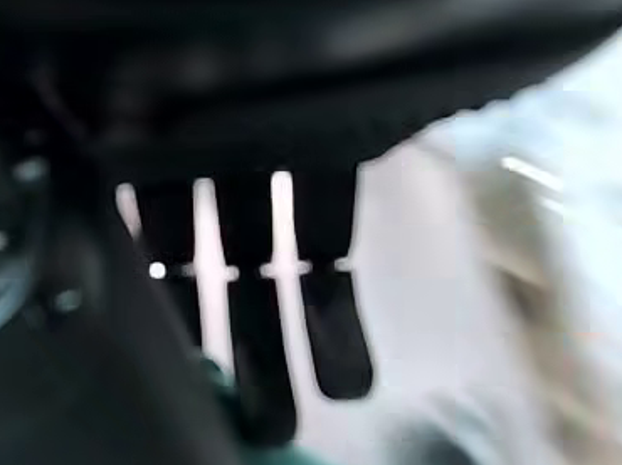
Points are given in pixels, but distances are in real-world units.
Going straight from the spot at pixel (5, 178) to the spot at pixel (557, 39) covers 7 centimetres.
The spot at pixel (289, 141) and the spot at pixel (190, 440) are 5 centimetres apart.
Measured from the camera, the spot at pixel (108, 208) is 7 centimetres away.
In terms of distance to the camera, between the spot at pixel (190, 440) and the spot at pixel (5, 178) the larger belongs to the spot at pixel (190, 440).
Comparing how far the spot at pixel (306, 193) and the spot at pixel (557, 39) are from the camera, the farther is the spot at pixel (306, 193).
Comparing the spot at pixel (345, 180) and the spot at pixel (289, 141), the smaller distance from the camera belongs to the spot at pixel (289, 141).
